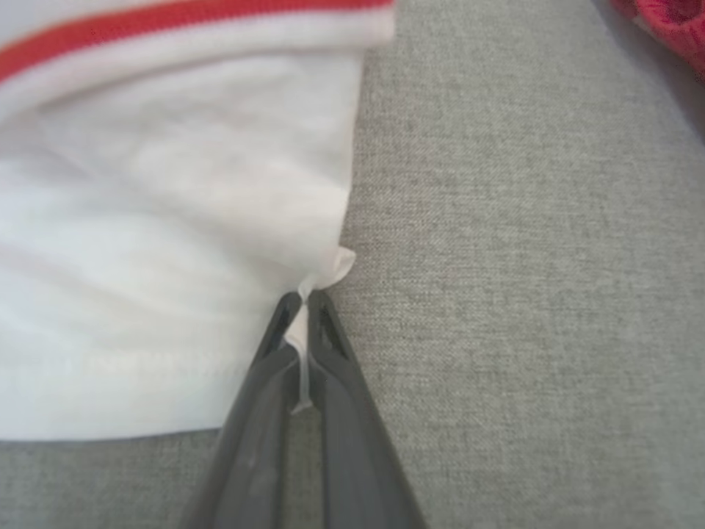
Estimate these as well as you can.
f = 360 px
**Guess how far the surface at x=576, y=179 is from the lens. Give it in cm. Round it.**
12

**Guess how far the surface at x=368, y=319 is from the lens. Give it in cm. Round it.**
9

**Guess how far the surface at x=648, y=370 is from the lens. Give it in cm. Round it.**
10

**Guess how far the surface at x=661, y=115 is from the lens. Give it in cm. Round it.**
13

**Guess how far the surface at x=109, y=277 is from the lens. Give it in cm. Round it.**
9

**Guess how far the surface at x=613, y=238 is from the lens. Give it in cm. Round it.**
11

